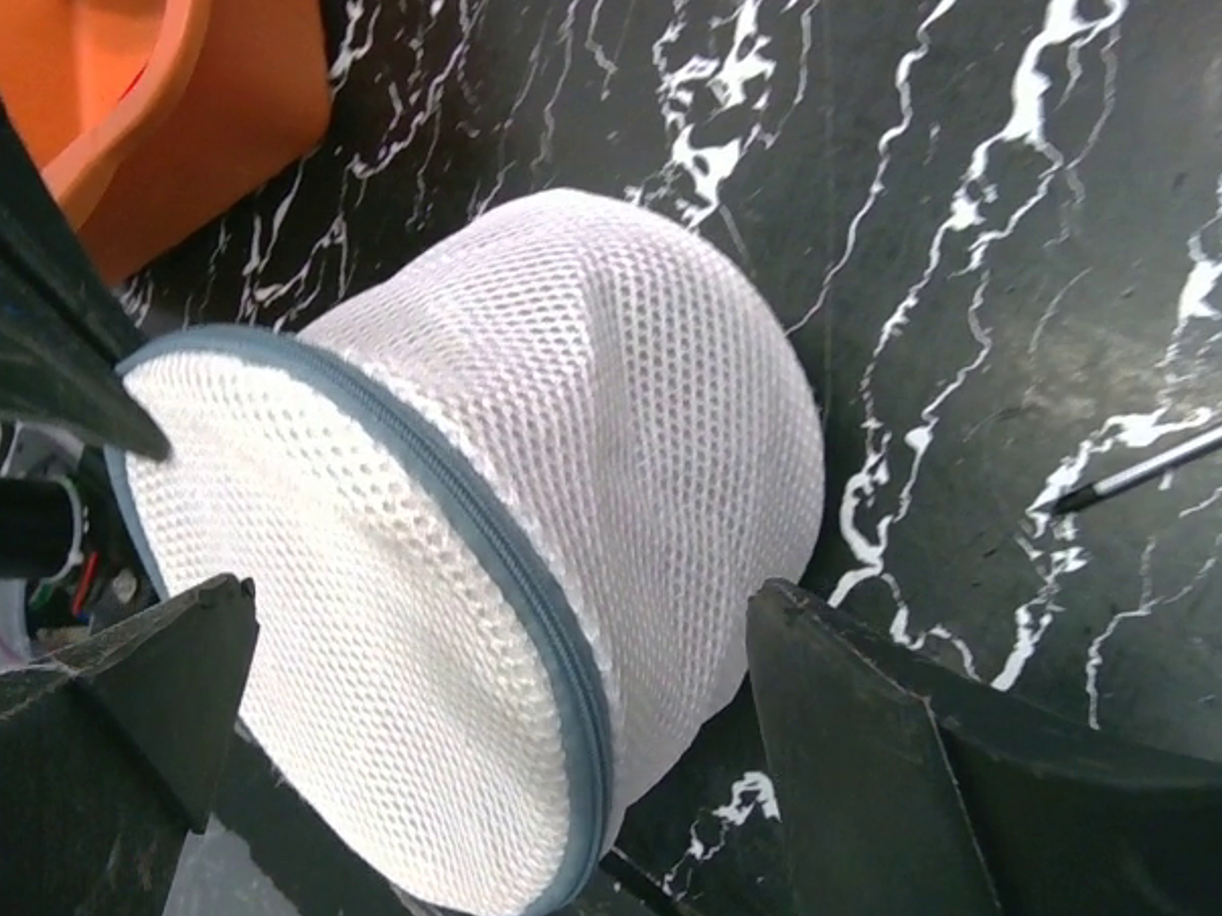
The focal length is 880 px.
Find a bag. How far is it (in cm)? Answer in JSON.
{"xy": [499, 471], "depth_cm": 16.4}
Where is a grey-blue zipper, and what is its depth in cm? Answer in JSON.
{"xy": [398, 428], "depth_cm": 15.8}
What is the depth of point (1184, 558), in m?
0.228
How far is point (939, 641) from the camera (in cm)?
26.1
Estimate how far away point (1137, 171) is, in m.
0.239
